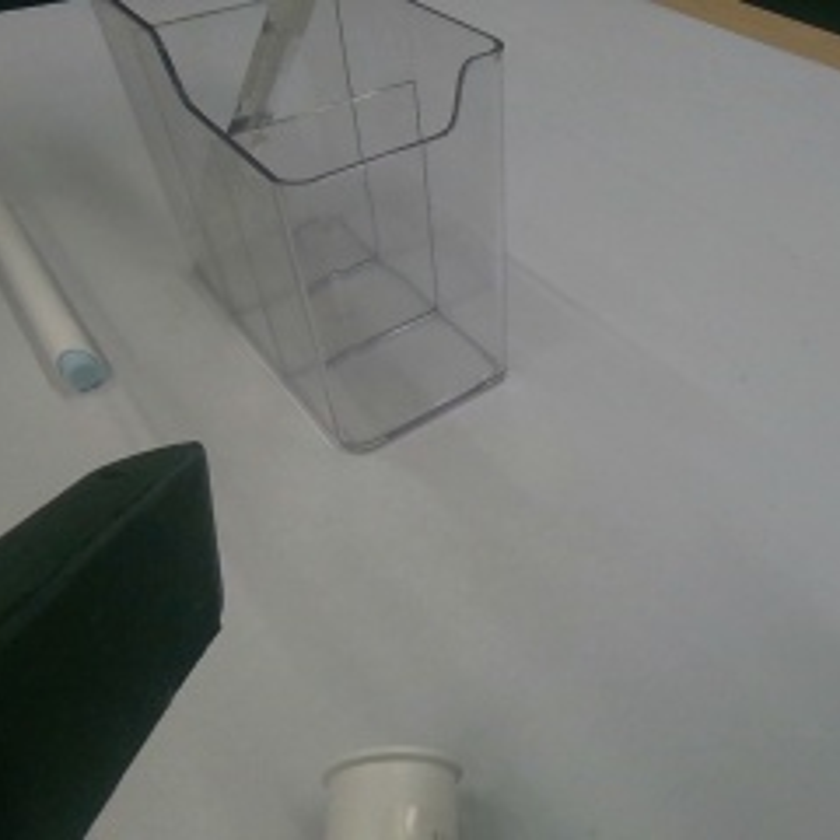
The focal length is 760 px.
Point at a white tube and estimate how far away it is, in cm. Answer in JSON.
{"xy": [393, 796], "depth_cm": 13.4}
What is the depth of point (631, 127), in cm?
37.0
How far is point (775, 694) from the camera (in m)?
0.172
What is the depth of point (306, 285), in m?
0.177
